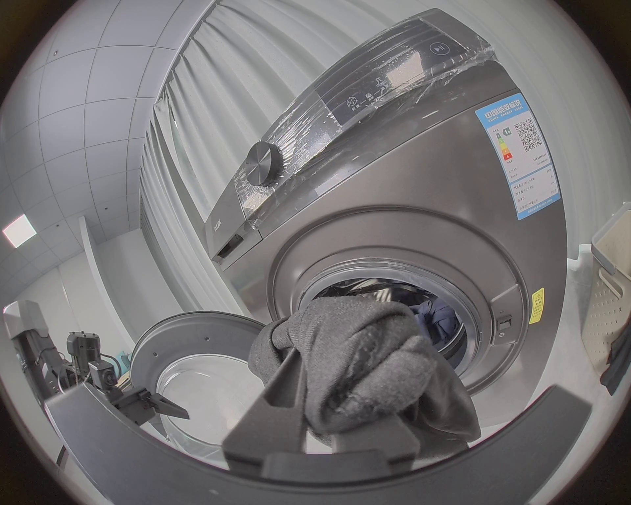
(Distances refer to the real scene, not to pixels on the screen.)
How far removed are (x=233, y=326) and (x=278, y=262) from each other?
165 mm

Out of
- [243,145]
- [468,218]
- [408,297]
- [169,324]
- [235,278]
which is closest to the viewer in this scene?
[468,218]

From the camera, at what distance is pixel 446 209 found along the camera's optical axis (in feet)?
0.448

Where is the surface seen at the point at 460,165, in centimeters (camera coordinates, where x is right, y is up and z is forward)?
(12.9, 7.8, 11.4)

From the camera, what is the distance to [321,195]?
7.48 inches

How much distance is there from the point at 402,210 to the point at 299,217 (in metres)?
0.122

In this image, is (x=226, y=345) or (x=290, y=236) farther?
(x=226, y=345)

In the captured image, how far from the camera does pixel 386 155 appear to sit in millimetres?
142

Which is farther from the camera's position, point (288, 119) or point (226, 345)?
point (226, 345)

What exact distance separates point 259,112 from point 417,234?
93.9 centimetres

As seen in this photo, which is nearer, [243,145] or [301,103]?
[301,103]

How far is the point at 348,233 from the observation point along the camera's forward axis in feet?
0.676

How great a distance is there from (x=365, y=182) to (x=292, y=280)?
200 mm

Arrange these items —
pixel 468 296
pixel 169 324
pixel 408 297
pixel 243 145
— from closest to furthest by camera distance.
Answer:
pixel 468 296, pixel 169 324, pixel 408 297, pixel 243 145

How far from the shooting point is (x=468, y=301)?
0.157 metres

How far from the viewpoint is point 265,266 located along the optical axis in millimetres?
295

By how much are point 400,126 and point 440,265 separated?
0.151 meters

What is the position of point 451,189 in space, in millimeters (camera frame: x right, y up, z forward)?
(125, 58, 127)

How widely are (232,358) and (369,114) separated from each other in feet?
1.443

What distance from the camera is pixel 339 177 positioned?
17.2 centimetres

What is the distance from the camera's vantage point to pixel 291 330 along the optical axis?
7.5 centimetres

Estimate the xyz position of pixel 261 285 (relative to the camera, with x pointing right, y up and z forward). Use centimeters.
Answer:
(-10.8, -6.7, 32.9)

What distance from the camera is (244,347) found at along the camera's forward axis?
0.302m
